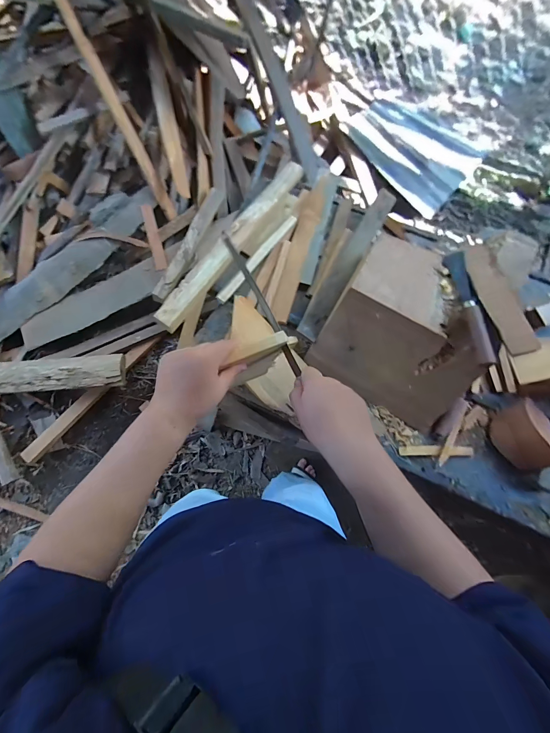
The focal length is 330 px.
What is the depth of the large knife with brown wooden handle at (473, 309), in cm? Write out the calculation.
Edge pixels: (450, 253), (490, 366)
Actual span ≈ 24.0 cm
Span in the image = √((490 - 450)² + (366 - 253)²) = 120 px
Depth = focal length · actual span / span in the image = 330 · 24.0 / 120 = 66.0 cm
